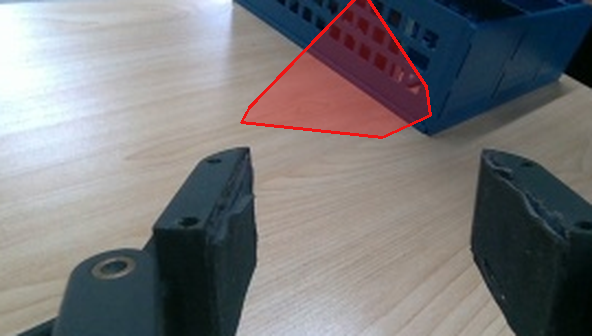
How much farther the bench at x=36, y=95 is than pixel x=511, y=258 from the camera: 21.9 cm.
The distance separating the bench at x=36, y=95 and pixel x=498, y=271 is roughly 30.0 cm.
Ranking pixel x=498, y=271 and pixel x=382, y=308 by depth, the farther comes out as pixel x=382, y=308.
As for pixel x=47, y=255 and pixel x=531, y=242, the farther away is pixel x=47, y=255.
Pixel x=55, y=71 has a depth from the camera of 33.2 cm.
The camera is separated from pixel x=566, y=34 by 43.1 cm.
